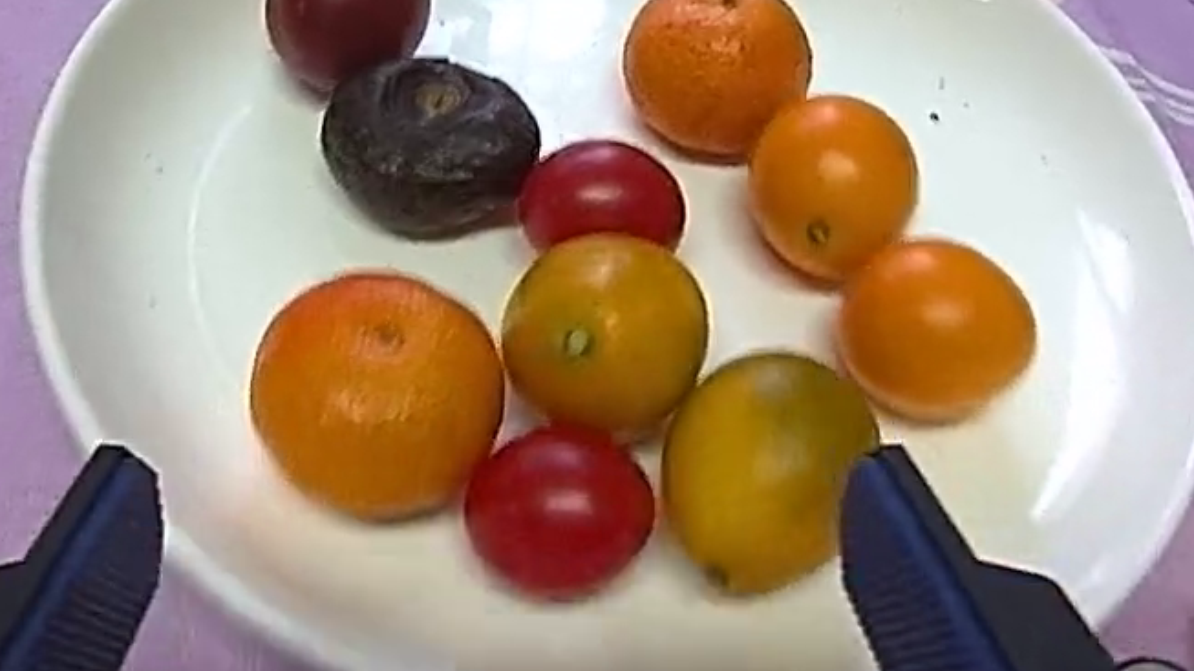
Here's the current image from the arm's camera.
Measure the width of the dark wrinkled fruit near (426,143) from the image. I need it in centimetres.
Maybe 4.5cm.
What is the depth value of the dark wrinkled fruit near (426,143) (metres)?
Somewhere near 0.231m.
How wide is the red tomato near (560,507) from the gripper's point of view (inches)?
Something like 1.1in.
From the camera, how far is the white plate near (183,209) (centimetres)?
It's about 24.1cm away.
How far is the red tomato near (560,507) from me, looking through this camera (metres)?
That's 0.172m.
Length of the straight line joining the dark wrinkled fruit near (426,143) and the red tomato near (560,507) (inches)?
My estimate is 3.4in.
